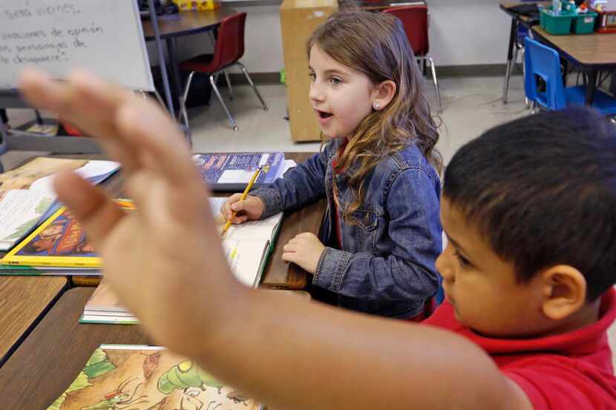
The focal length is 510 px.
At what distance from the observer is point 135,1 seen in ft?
7.43

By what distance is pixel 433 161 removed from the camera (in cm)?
124

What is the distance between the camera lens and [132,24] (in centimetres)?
230

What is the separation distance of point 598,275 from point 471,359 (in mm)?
259

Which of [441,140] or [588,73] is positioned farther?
[441,140]

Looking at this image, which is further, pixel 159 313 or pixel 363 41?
pixel 363 41

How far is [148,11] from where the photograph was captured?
4.27 meters

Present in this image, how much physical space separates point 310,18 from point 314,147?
87 cm

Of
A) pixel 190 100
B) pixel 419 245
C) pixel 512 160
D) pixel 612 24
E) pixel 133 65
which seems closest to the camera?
pixel 512 160

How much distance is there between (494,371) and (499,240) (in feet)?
0.62

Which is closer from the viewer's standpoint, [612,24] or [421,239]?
[421,239]

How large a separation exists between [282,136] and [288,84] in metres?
0.53

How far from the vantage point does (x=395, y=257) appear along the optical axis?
1075 millimetres

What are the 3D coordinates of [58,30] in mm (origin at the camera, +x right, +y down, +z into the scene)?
(-1122, -783, 2289)

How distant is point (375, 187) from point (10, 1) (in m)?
2.02

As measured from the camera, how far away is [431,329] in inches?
12.4

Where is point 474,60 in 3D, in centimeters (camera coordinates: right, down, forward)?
(163, -141, 498)

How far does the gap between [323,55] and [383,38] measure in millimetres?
143

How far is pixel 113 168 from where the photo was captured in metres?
1.49

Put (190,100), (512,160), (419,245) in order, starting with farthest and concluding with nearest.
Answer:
(190,100) → (419,245) → (512,160)

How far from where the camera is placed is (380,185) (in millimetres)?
1104

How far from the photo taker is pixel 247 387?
27cm

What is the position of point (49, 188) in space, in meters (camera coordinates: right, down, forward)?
(-0.16, -0.01, 0.31)
